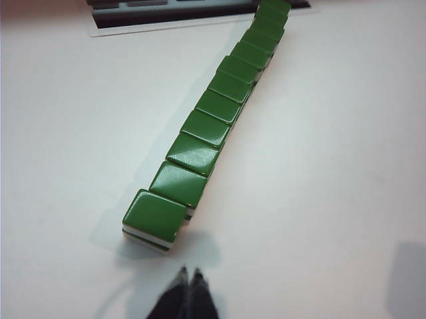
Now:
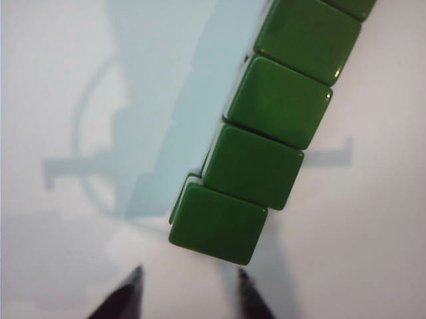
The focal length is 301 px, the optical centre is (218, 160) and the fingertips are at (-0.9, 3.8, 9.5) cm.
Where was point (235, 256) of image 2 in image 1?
[165, 235]
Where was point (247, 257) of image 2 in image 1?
[172, 235]
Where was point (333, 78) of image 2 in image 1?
[218, 144]
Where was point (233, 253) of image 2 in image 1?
[163, 232]
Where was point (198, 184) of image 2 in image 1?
[146, 190]
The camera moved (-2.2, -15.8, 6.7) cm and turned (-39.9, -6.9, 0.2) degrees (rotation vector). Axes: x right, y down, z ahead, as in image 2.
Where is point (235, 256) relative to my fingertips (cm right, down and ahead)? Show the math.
Same point in image 1: (165, 235)
Lens distortion: small
Without the rotation = (165, 235) rotated by (39.9, 6.9, -0.2) degrees = (201, 14)
Parallax in y = 14 - 256 = -242 px
Pixels from centre = 14 - 160 = -146 px
Depth = (focal length * move down - pixels from centre * move ahead) / parallax = (301 * (-15.8) - (-146) * 6.7) / (-242) = (-4755.8 - (-978.2)) / (-242) = -3777.6 / (-242) = 15.6 cm
Right of the camera = (x - centre x) * depth / focal length = (235 - 218) * 15.6 / 301 = 0.9 cm
Down from the camera = (y - centre y) * depth / focal length = (256 - 160) * 15.6 / 301 = 5.0 cm
Offset = (right, down, depth) - fingertips = (0.9, 5.0, 15.6) - (-0.9, 3.8, 9.5) = (1.8, 1.2, 6.1) cm
Between the fingers? no
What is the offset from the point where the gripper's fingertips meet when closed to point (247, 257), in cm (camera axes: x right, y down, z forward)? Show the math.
Same point in image 1: (172, 235)
Lens distortion: small
Without the rotation = (172, 235) rotated by (39.9, 6.9, -0.2) degrees = (208, 14)
Parallax in y = 14 - 257 = -243 px
Pixels from centre = 14 - 160 = -146 px
Depth = (focal length * move down - pixels from centre * move ahead) / parallax = (301 * (-15.8) - (-146) * 6.7) / (-243) = (-4755.8 - (-978.2)) / (-243) = -3777.6 / (-243) = 15.5 cm
Right of the camera = (x - centre x) * depth / focal length = (247 - 218) * 15.5 / 301 = 1.5 cm
Down from the camera = (y - centre y) * depth / focal length = (257 - 160) * 15.5 / 301 = 5.0 cm
Offset = (right, down, depth) - fingertips = (1.5, 5.0, 15.5) - (-0.9, 3.8, 9.5) = (2.4, 1.2, 6.0) cm
Between the fingers? no
